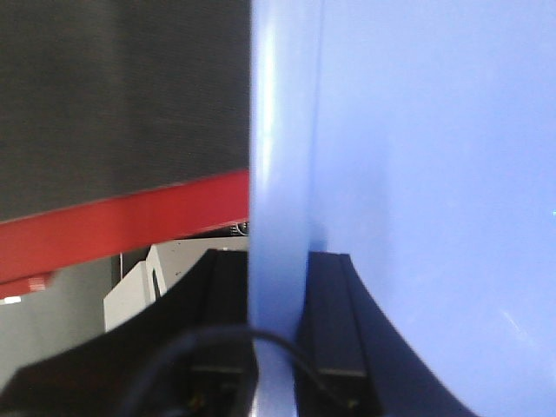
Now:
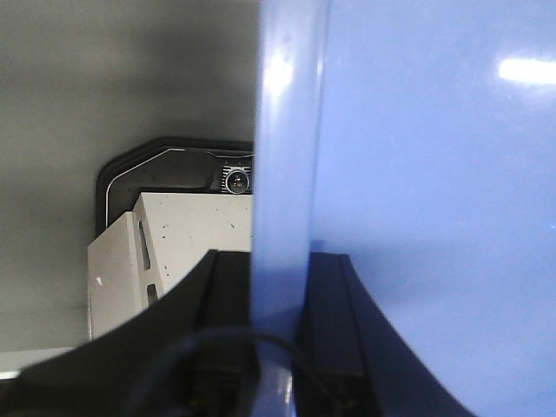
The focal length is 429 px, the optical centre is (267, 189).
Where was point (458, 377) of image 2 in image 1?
[479, 378]
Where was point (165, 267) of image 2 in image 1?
hidden
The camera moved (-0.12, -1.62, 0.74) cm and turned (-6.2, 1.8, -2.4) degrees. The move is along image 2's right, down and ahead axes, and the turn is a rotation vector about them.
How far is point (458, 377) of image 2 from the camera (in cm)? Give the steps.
Match in image 1: (479, 378)
Lens distortion: small
Corrected for the turn = (479, 378) rotated by (6.2, -1.8, 2.4) degrees = (448, 330)
Shift in y = 330 − 377 = -47 px
Pixels from centre = 330 − 189 = 141 px
Depth = (focal length × move down − pixels from centre × move ahead) ÷ shift = (429 × (-1.62) − 141 × 0.74) ÷ (-47) = (-694.98 − 104.34) ÷ (-47) = -799.32 ÷ (-47) = 17.0 cm
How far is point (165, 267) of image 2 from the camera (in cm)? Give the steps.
Match in image 1: hidden, so can't triangulate
Depth ≈ 79.9 cm
